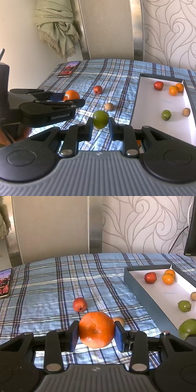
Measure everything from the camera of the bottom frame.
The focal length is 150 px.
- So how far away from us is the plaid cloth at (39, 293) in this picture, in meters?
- Roughly 0.351 m
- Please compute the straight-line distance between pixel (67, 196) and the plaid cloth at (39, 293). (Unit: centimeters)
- Roughly 36.2 cm
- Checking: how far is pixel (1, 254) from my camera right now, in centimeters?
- Roughly 43.8 cm
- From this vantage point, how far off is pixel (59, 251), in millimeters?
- Roughly 557 mm
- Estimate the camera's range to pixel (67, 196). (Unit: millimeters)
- Roughly 433 mm
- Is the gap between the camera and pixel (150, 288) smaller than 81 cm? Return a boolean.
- True
